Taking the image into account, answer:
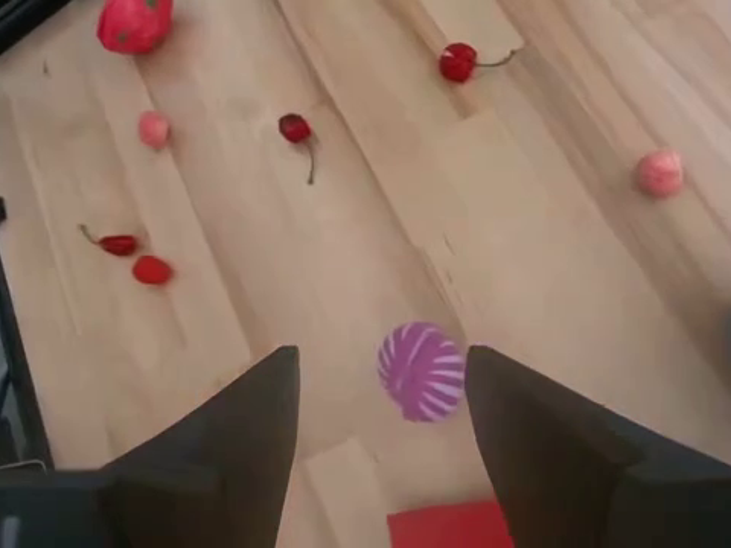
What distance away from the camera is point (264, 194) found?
37.8 centimetres

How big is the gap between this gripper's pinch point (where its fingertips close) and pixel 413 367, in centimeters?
17.7

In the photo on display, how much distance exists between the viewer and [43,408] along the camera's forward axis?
39.4 centimetres

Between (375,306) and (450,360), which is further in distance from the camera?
(375,306)

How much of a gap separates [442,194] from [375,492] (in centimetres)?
20.2

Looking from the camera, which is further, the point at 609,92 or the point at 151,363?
the point at 151,363

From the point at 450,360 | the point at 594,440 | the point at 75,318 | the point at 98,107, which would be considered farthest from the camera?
the point at 98,107

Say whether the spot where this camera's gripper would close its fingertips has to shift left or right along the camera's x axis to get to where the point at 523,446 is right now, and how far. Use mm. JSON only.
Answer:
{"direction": "right", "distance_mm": 20}

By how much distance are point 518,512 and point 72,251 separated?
1.443 ft

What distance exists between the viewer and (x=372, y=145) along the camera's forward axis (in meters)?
0.363

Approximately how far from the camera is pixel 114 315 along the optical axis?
39.3 centimetres

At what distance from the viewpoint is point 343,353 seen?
1.110 feet

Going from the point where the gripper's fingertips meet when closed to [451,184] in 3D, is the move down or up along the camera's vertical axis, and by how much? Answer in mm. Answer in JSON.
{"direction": "up", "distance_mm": 80}

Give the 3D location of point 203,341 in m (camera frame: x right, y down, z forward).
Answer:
(-0.123, 0.051, 0.368)

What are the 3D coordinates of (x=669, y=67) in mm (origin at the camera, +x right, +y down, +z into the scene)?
(192, -131, 320)

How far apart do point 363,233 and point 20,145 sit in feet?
1.183

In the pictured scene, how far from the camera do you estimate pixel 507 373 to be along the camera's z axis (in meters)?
0.091

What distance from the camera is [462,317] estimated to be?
0.323 meters

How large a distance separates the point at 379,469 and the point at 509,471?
249 millimetres

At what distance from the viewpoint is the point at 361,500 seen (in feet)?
1.039

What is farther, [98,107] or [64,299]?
[98,107]

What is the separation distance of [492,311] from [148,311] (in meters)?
0.262

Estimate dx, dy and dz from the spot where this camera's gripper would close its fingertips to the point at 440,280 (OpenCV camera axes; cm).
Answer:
(4.4, -1.5, 22.2)

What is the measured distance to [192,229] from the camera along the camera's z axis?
389mm

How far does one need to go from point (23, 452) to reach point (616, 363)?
439 mm

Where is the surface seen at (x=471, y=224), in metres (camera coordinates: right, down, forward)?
(0.070, -0.033, 0.333)

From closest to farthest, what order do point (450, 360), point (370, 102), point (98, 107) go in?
point (450, 360), point (370, 102), point (98, 107)
